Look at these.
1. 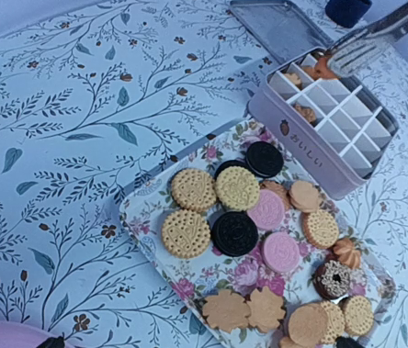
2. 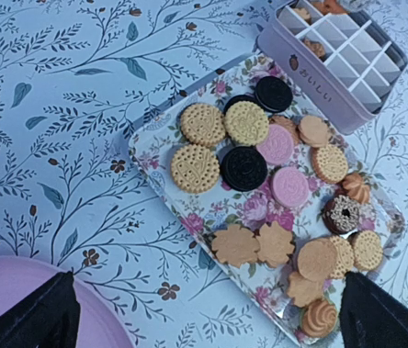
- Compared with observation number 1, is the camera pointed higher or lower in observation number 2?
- Lower.
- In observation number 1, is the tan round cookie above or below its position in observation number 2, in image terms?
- Below.
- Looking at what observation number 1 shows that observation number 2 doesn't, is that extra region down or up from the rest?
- Up.
